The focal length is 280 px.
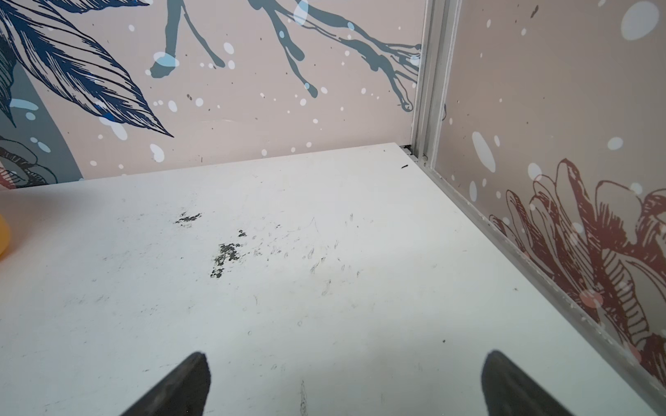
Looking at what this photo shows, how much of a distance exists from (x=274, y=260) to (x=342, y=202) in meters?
0.121

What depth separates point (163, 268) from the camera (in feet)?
0.935

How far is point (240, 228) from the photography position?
0.332 meters

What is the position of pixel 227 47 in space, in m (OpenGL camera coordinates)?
(-0.152, 0.218, -0.408)

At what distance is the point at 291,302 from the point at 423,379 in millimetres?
119

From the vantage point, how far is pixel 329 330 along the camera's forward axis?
224 mm

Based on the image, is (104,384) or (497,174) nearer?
(104,384)

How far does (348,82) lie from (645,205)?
390 mm

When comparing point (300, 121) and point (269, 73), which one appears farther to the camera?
point (300, 121)

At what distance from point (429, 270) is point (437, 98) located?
0.316m

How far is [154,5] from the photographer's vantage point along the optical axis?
1.217ft

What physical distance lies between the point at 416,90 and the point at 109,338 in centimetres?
50.4

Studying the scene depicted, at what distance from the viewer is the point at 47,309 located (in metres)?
0.252

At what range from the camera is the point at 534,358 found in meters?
0.198

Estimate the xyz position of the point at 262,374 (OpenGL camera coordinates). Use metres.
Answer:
(-0.049, -0.111, -0.200)

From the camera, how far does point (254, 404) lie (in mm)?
186

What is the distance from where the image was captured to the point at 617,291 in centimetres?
23.7

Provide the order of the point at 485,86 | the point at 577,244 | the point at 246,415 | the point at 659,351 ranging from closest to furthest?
the point at 246,415 < the point at 659,351 < the point at 577,244 < the point at 485,86

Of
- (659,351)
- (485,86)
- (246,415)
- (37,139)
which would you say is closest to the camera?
(246,415)

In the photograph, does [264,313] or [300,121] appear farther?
[300,121]

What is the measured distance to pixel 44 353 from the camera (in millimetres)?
221

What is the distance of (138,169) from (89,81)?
12.6cm

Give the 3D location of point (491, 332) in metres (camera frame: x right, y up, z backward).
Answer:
(0.127, -0.093, -0.215)
